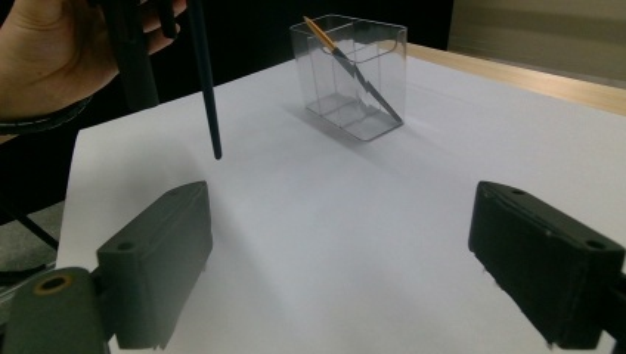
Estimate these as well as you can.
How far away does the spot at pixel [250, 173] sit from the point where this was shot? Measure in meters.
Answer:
0.324 m
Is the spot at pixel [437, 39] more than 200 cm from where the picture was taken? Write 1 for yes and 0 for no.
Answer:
0
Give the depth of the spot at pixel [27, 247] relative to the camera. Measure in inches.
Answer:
55.0 in
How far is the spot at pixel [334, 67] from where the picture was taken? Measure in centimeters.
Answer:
31.4 cm
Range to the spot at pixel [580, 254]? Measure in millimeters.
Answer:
62 mm
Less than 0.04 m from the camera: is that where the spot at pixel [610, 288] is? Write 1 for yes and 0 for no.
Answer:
0
